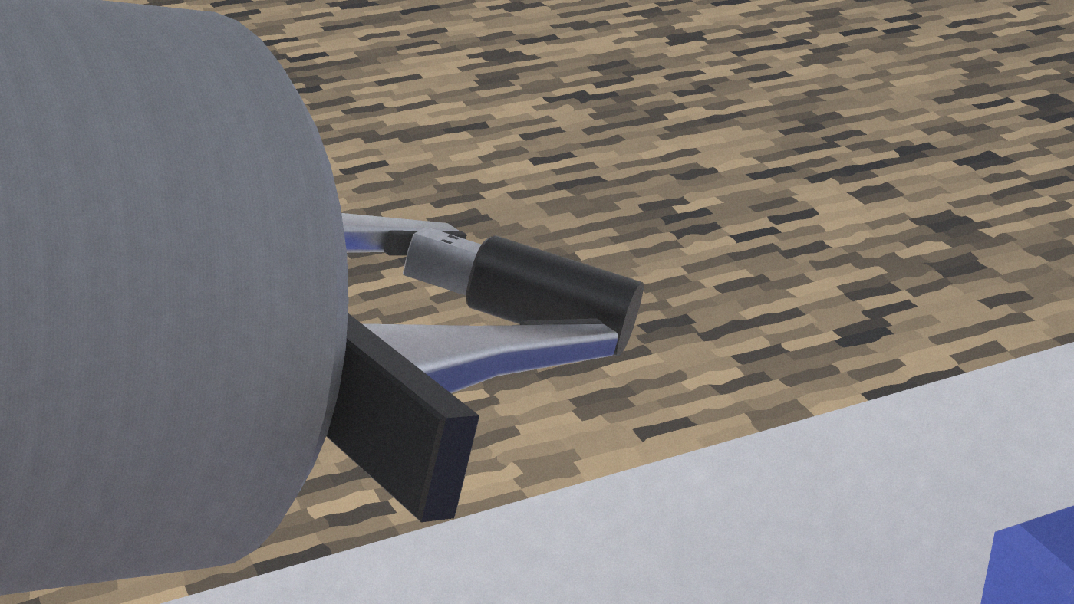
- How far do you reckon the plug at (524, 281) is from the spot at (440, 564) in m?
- 0.37 meters
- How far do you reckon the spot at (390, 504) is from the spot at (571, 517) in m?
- 1.43 meters
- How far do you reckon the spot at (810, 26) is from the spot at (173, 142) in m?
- 3.41 meters
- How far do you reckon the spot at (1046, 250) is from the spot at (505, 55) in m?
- 1.20 meters
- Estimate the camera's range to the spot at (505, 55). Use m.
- 3.33 meters
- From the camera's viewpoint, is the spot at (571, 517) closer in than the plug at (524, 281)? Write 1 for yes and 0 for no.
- 0
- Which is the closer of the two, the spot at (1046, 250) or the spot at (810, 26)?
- the spot at (1046, 250)
